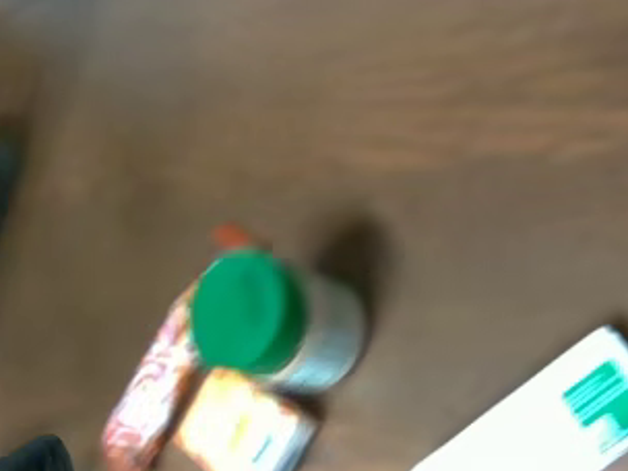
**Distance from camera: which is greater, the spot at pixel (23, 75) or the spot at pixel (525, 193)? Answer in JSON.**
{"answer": "spot at pixel (23, 75)"}

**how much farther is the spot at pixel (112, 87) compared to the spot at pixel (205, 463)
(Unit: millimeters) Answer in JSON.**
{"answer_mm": 181}

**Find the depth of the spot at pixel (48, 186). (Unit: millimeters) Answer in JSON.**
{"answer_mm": 641}

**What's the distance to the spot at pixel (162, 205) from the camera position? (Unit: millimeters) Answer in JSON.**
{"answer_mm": 543}

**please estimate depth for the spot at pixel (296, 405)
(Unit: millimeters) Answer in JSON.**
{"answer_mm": 417}

